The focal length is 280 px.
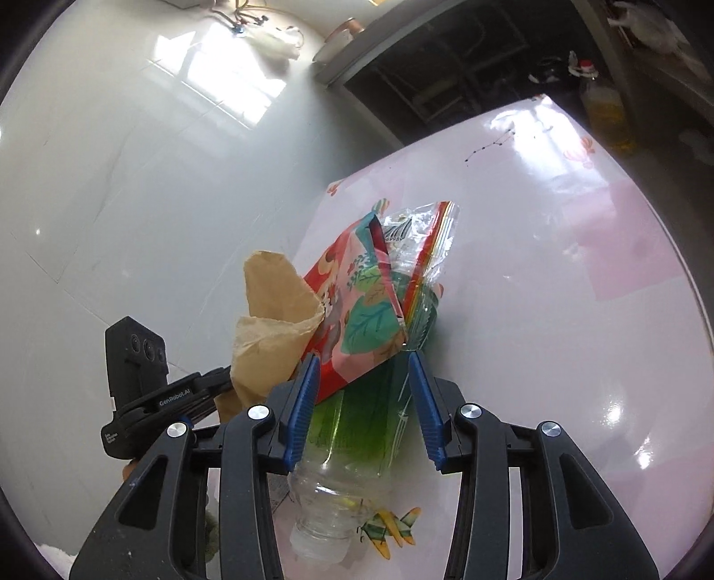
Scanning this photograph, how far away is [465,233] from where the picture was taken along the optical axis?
240 mm

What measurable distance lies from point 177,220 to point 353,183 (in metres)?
0.378

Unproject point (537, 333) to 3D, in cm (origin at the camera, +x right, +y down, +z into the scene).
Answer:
(10.6, 2.4, 14.5)

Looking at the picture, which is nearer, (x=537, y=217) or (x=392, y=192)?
(x=537, y=217)

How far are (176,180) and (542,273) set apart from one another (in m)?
0.629

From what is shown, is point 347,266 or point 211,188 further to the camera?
point 211,188

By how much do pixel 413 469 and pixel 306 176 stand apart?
2.381ft

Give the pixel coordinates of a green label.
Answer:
[357,437]

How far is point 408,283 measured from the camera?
0.541 ft

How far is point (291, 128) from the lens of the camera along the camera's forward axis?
69.0 centimetres

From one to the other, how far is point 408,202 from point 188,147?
0.518 meters

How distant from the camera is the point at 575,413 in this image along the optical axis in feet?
0.338

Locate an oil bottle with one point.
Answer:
(603, 107)

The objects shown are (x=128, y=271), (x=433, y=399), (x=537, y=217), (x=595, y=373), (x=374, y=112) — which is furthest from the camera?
(x=374, y=112)

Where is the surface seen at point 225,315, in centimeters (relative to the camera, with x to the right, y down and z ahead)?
(-27.0, 3.9, 48.3)

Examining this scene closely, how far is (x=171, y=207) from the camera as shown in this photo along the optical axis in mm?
430

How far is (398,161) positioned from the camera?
449 mm

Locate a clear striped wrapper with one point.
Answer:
[424, 241]

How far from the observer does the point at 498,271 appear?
0.628 feet

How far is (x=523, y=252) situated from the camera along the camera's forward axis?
0.182 metres

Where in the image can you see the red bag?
(353,321)
